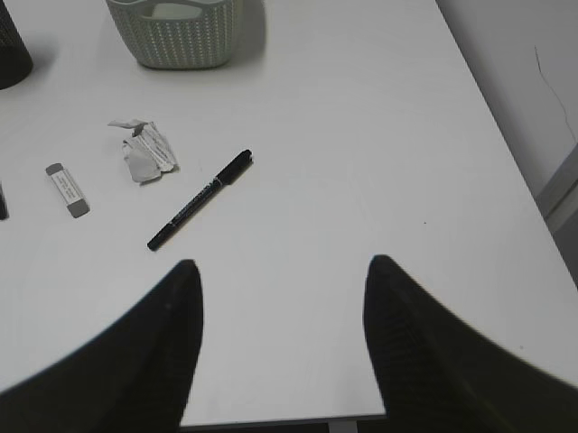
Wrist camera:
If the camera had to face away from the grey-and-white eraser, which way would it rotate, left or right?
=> right
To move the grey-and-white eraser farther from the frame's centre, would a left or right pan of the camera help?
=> right
